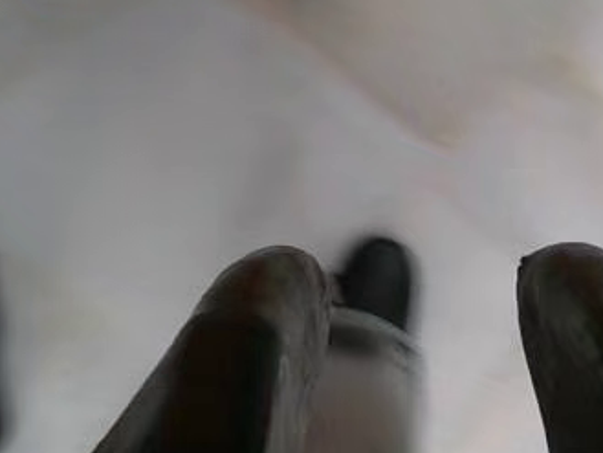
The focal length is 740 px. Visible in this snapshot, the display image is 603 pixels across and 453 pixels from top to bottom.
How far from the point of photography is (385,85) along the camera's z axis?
620 millimetres

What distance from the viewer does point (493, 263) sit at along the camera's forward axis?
0.62m

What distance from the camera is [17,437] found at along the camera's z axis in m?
0.66

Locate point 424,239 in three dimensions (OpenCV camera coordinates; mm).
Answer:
(106, 11, 625)

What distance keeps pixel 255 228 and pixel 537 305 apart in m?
0.55

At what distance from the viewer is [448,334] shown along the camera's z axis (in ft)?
2.06

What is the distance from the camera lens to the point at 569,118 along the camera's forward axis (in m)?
0.61

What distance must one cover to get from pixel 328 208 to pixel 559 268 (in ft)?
1.79

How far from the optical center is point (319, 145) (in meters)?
0.63

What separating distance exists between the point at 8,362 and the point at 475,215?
1.370ft

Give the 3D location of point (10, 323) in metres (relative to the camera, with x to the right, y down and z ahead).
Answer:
(-0.245, 0.082, 0.655)

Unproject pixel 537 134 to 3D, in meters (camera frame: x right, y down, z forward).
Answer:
(0.203, -0.079, 0.613)

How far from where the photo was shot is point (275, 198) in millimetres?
633

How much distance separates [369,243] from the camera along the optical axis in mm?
622

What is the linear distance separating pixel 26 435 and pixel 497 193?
0.46 metres

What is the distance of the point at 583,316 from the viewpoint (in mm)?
74

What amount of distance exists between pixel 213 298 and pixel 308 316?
0.01m

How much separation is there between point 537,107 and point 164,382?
59.5 centimetres
